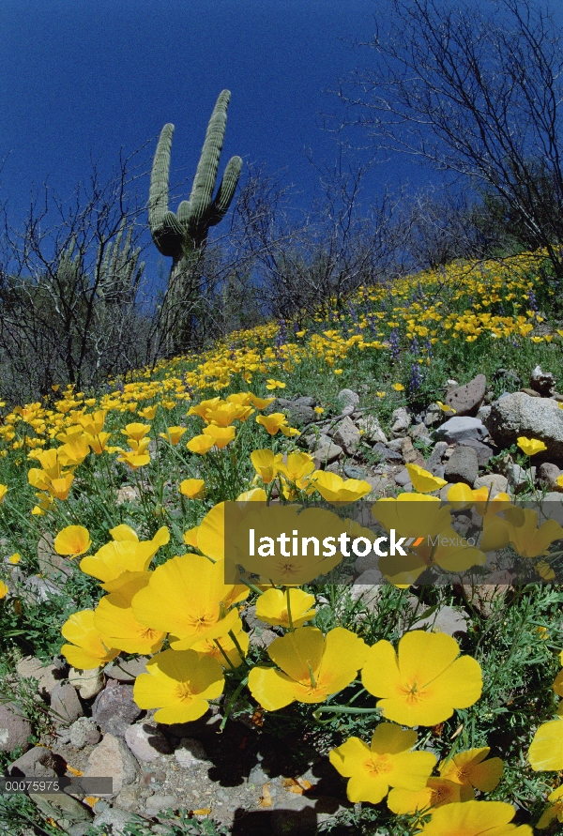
- Longest visible extent of the yellow poppy flower at pixel (308, 667)?
(a) 0.01 m
(b) 0.05 m
(c) 0.10 m
(d) 0.02 m
- b
- Quick check: width of the small stone at pixel (112, 764) in m? A rough figure will do.
- 0.03 m.
- Next: the small stone at pixel (112, 764) or the yellow poppy flower at pixel (308, 667), which is closer to the camera?
(a) the small stone
(b) the yellow poppy flower
- b
